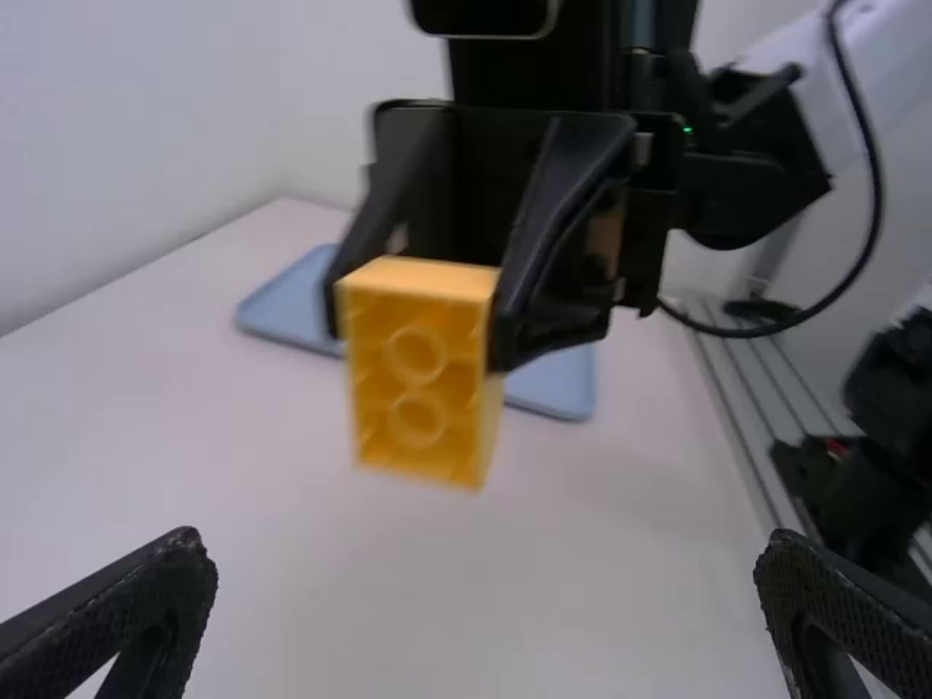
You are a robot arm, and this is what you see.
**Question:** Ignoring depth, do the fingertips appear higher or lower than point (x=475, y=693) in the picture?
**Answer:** higher

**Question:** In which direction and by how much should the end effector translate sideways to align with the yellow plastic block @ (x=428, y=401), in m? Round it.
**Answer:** 0.01 metres to the left

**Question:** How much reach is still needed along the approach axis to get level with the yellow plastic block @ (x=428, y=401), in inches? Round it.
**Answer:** 1 inch

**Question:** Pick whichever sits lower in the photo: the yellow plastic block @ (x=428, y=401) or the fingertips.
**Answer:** the fingertips

